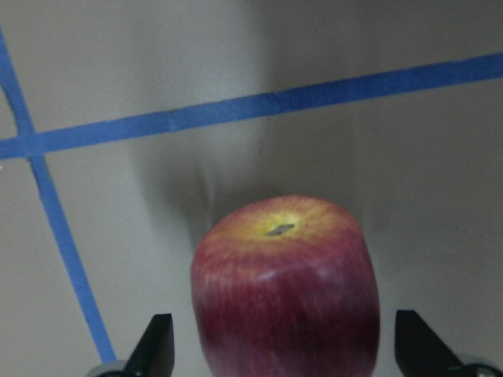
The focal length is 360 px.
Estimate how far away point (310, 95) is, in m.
0.16
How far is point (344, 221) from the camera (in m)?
0.15
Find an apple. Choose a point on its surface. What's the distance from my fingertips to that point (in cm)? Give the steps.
Where the fingertips would meet: at (281, 320), depth ≈ 16.0 cm
Apple: at (285, 298), depth ≈ 12.3 cm
Ahead = object depth − fingertip depth = 12.3 − 16.0 = -3.7 cm
Right of the fingertips ≈ -0.2 cm
Down from the fingertips ≈ -2.1 cm
Straight-line distance = √(ahead² + right² + down²) = √((-3.7)² + (-0.2)² + (-2.1)²) = 4.3 cm
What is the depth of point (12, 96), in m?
0.17
